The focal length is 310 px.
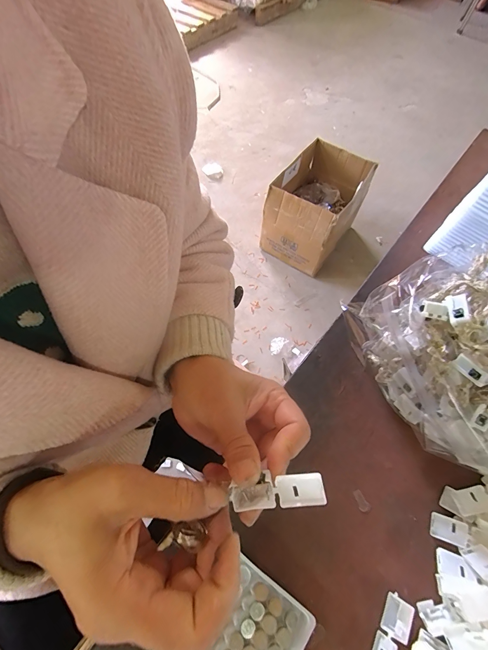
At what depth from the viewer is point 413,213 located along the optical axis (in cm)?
147.1

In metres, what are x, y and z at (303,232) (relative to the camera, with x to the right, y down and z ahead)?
(0.215, -0.337, 1.137)

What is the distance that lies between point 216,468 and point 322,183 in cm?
138.6

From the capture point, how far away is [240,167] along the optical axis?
5.438 ft

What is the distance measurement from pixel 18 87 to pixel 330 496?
0.355 meters

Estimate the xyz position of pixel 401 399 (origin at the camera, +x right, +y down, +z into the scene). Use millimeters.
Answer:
(155, 73, 307)

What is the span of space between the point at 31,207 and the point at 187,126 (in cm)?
12.7

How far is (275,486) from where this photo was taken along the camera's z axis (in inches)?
7.29

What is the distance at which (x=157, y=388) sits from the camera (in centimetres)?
28.8

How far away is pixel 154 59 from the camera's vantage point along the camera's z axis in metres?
0.194

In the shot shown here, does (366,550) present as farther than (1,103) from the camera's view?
Yes

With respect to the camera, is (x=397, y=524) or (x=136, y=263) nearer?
(x=136, y=263)

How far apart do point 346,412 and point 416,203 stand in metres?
1.588

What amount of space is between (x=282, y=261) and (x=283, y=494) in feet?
3.867

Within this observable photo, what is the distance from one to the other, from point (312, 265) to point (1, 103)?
3.812ft

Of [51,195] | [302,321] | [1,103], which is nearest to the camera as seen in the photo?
[1,103]

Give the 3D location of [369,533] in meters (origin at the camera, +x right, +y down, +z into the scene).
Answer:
(0.112, 0.187, 0.280)

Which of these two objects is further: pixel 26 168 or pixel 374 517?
pixel 374 517

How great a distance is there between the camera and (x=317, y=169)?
1327 mm

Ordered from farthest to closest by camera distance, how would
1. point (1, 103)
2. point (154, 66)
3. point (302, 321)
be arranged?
point (302, 321), point (154, 66), point (1, 103)

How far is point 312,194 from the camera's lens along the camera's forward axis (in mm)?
1313

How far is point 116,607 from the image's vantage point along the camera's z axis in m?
0.136

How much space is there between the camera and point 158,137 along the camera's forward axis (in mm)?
205
